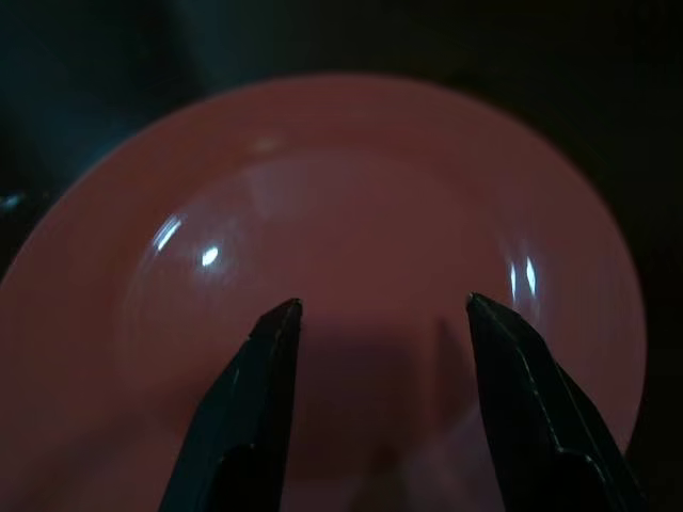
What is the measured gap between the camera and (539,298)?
0.481 ft

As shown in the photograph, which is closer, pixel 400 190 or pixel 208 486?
pixel 208 486

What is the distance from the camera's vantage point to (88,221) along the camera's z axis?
0.156m

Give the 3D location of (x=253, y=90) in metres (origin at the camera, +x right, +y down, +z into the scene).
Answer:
(-0.039, -0.068, 0.183)

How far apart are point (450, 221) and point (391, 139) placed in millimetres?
45

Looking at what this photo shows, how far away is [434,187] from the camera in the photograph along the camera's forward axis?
0.172 meters

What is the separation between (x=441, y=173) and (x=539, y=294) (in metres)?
0.060

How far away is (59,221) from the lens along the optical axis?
154 mm

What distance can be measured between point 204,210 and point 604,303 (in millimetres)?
143

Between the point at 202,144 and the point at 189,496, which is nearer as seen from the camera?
the point at 189,496

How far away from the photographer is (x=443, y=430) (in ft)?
0.410

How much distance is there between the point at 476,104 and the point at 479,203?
0.042 meters

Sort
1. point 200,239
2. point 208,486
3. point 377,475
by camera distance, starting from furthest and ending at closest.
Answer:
1. point 200,239
2. point 377,475
3. point 208,486

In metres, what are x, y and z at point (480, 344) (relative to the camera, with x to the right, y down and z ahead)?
(0.029, 0.020, 0.095)

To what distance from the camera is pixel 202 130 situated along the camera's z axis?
179mm

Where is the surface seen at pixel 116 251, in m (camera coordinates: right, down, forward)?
(-0.082, 0.000, 0.155)

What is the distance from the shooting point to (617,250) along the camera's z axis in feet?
0.459

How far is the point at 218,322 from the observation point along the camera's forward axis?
0.148 metres

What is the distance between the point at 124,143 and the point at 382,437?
0.146 meters

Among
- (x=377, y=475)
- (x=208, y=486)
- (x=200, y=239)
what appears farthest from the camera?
(x=200, y=239)

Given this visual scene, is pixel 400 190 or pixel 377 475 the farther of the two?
pixel 400 190

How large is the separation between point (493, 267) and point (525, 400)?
8.4 cm

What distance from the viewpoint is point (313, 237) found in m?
0.164
